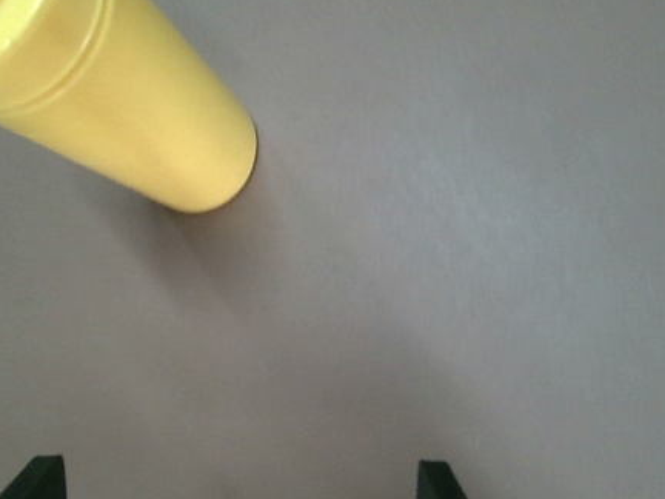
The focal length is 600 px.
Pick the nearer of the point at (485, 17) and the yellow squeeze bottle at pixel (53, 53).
The yellow squeeze bottle at pixel (53, 53)
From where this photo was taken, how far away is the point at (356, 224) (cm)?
29 cm
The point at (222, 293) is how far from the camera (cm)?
29 cm
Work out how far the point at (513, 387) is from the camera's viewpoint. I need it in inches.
10 in
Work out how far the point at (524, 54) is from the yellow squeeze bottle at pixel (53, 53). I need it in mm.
211 mm
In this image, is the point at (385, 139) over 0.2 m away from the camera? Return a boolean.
True
